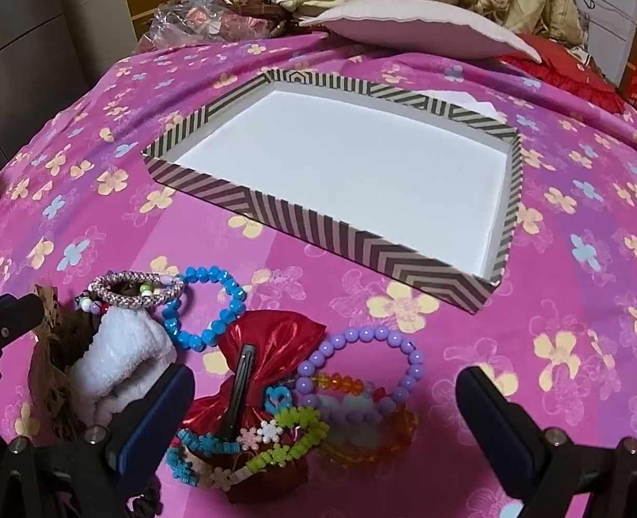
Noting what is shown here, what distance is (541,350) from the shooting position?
171 millimetres

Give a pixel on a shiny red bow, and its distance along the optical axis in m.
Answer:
(274, 342), 0.169 m

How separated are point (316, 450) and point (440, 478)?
71 millimetres

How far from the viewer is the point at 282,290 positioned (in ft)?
0.70

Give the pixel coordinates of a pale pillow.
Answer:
[415,29]

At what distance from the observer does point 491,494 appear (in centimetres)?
12.2

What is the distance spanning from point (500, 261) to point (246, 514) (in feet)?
0.70

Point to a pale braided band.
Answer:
[139,287]

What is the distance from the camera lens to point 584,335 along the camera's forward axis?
0.17m

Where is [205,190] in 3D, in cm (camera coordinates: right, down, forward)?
(-9.6, -5.9, 25.6)

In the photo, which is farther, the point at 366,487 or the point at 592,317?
the point at 592,317

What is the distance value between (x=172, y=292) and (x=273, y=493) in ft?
0.44

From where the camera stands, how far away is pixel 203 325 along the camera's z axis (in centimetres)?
19.8

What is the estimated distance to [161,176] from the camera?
0.28m

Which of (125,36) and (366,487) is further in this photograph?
(125,36)

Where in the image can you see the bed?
(596, 243)

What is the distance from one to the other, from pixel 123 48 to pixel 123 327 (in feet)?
5.74

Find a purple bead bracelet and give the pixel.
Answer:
[382, 363]

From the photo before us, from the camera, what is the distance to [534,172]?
0.951 ft

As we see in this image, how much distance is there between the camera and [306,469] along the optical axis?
14.0cm

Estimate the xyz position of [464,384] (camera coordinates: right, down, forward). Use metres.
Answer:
(0.050, 0.042, 0.094)

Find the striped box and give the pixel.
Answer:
(315, 228)

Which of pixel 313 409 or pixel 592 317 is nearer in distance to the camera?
pixel 313 409
